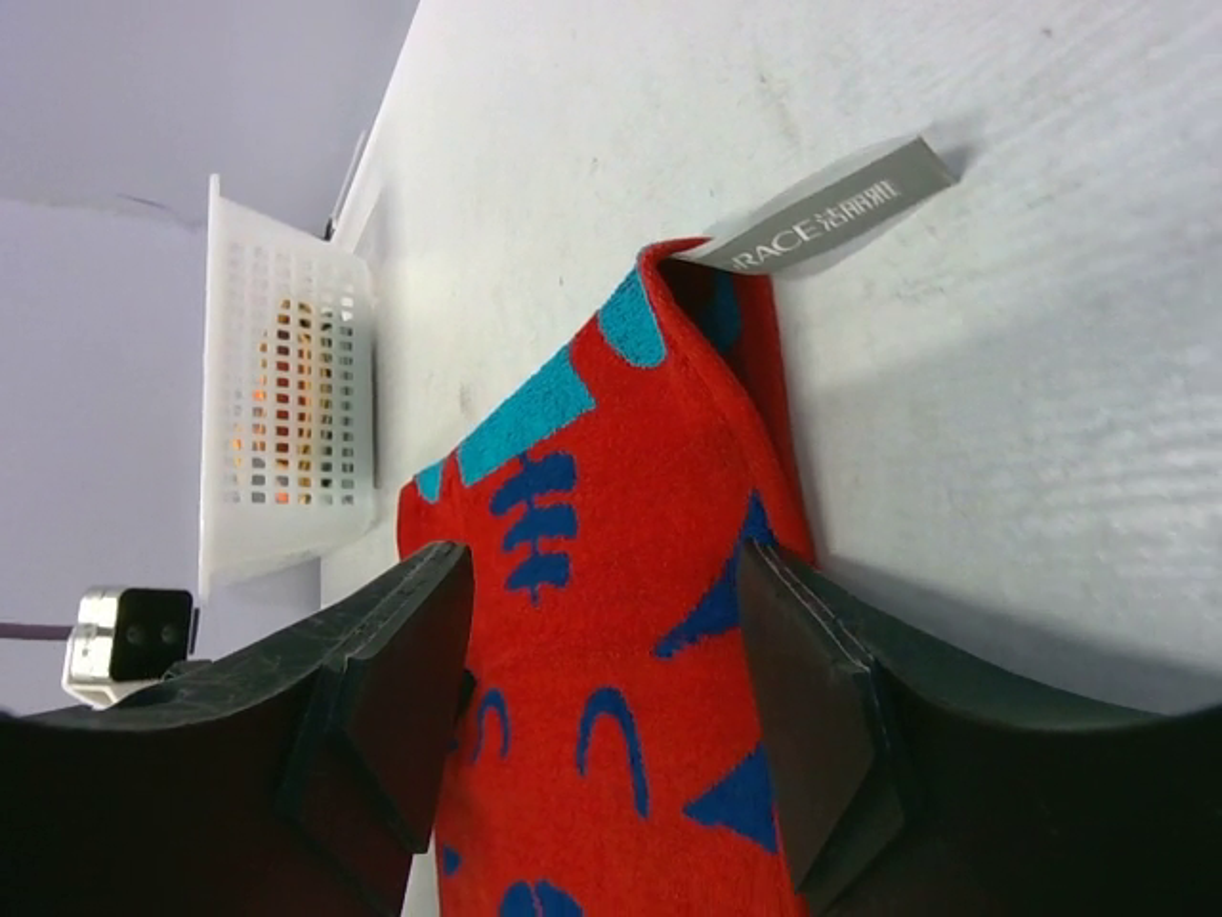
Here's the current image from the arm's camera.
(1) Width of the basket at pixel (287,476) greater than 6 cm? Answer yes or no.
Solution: Yes.
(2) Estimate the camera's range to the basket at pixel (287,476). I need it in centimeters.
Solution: 46.5 cm.
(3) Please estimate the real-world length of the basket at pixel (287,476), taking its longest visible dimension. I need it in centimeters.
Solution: 22.1 cm.
